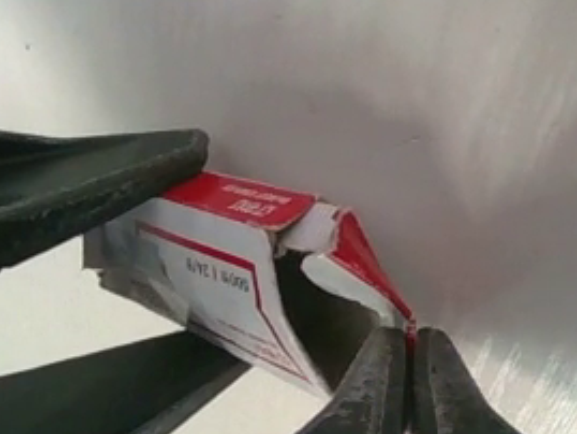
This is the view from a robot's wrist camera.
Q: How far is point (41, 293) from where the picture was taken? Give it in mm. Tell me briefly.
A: Point (41, 293) lies at roughly 305 millimeters from the camera.
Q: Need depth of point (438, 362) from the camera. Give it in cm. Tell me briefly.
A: Measured from the camera, point (438, 362) is 12.2 centimeters away.
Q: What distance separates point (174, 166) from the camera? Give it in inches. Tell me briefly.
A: Point (174, 166) is at a depth of 6.7 inches.
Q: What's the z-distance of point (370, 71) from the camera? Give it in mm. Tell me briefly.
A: From the lens, point (370, 71) is about 146 millimeters away.
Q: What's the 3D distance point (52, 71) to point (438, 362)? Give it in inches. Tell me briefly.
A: Measured in 3D, the distance from point (52, 71) to point (438, 362) is 5.8 inches.
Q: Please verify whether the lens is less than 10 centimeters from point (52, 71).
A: nope
